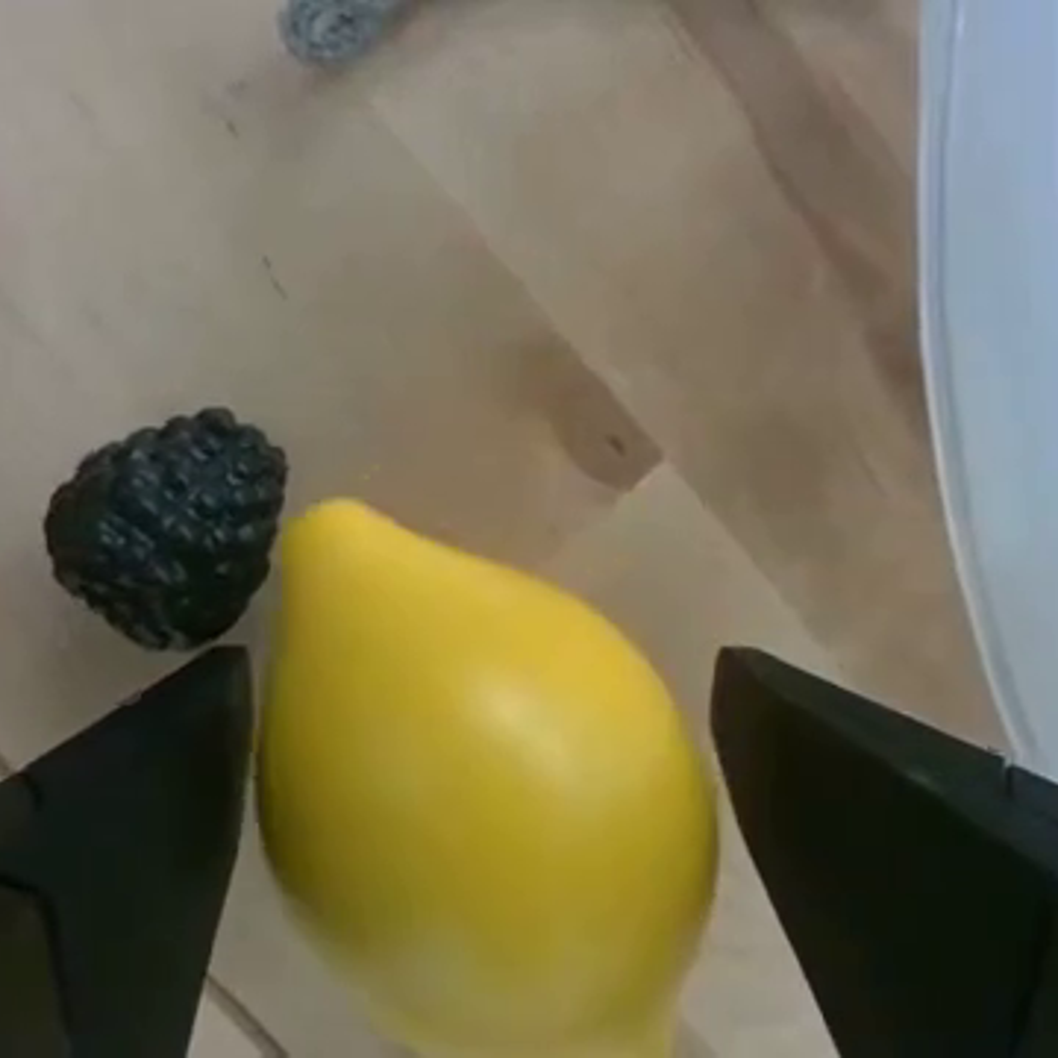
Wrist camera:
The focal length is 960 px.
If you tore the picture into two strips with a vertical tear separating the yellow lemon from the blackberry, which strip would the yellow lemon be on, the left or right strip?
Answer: right
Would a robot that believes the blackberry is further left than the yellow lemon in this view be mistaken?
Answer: no
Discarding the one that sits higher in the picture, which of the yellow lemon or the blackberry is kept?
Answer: the yellow lemon
